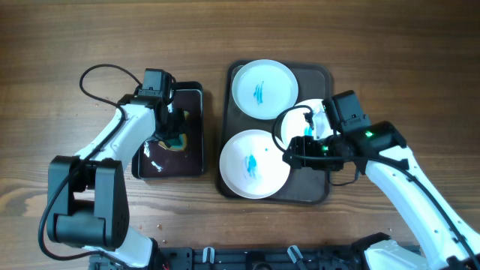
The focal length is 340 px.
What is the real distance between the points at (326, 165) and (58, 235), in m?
0.49
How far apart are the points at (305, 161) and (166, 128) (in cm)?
31.4
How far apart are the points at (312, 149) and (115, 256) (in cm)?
41.2
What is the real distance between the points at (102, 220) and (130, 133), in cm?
14.6
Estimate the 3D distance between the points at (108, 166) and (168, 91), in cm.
32.0
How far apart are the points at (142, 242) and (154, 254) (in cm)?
6.2
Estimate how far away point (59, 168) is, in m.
0.45
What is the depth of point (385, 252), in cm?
63.0
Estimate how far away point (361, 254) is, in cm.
69.1
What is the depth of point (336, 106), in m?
0.62
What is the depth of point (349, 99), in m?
0.60
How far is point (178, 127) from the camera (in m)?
0.81
